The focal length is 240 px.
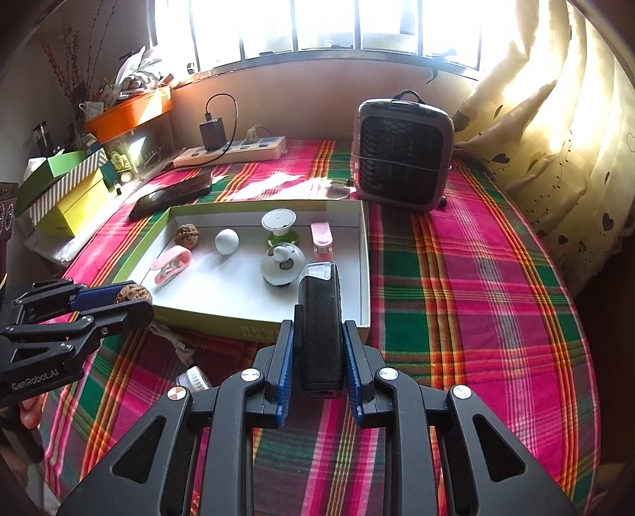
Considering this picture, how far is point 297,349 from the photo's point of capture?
4.14 inches

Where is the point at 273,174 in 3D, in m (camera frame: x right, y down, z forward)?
(-0.069, -0.150, 0.376)

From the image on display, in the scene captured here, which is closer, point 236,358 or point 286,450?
point 286,450

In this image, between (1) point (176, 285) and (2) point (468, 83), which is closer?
(1) point (176, 285)

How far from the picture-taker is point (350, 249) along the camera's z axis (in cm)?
24.1

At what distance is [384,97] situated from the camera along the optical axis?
0.43 metres

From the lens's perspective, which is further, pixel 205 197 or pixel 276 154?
pixel 276 154

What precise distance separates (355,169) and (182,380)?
28.2 centimetres

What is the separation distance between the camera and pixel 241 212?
268 mm

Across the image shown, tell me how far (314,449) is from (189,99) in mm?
765

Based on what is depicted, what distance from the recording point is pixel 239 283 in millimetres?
221

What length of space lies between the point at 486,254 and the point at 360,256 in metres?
0.15

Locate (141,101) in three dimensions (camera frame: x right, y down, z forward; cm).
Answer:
(-41.9, -39.6, 36.9)

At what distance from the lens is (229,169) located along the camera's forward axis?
1.362ft

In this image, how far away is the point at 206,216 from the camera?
0.28 metres

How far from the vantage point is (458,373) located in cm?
14.9

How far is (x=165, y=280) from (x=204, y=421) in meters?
0.20

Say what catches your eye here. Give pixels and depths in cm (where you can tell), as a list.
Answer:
- heater (403, 155): 23.8 cm
- black phone (171, 195): 34.7 cm
- white-lined box (363, 262)
- power strip (230, 153): 42.9 cm
- white cable (175, 337)
- white round cap (195, 379): 13.4 cm
